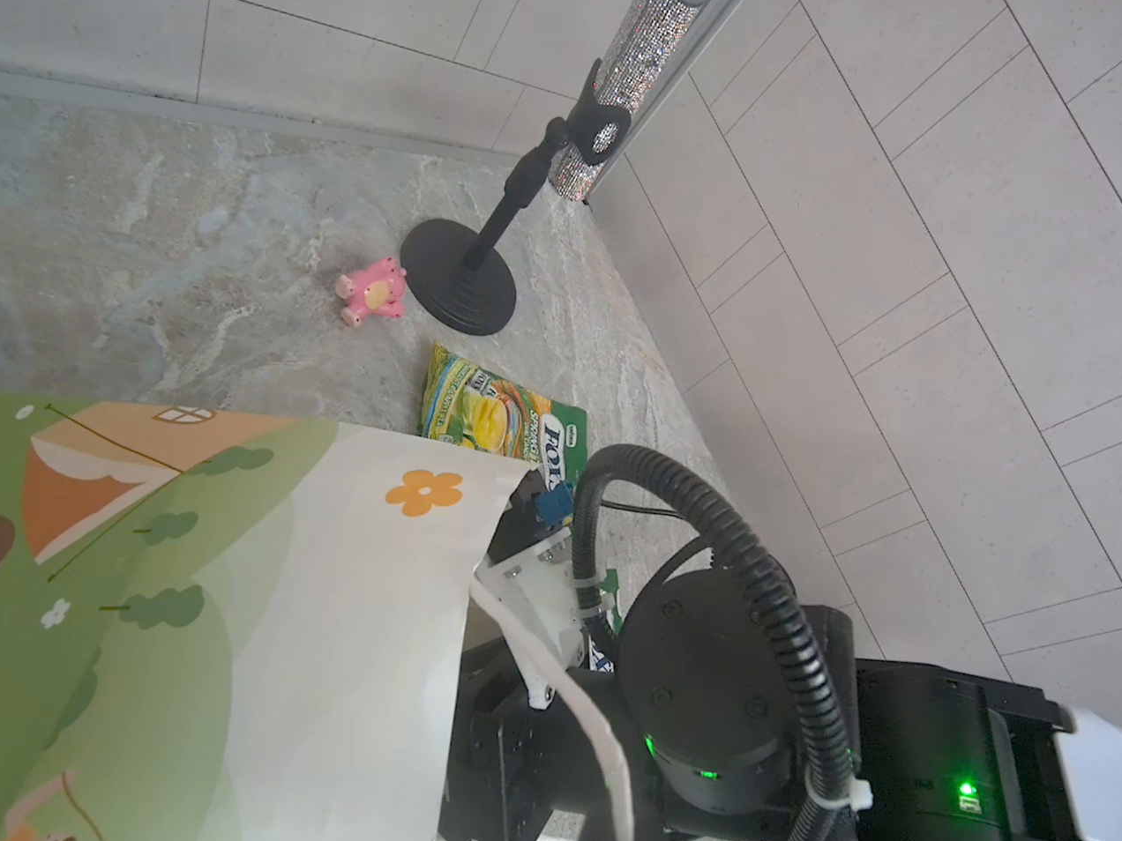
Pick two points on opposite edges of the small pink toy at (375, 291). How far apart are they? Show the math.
Actual size: about 5.0 cm
Edges: (342, 298), (405, 285)
Size in the image = sqrt((405 - 342)^2 + (298 - 285)^2) = 64 px
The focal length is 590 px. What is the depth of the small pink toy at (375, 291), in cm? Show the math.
Distance from the camera = focal length * actual size / size in the image = 590 * 5.0 / 64 = 46.1 cm
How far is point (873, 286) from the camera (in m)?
0.641
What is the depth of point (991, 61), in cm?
53.5
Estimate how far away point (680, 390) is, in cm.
82.7
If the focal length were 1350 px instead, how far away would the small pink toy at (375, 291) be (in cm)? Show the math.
Distance from the camera = focal length * actual size / size in the image = 1350 * 5.0 / 64 = 105.5 cm
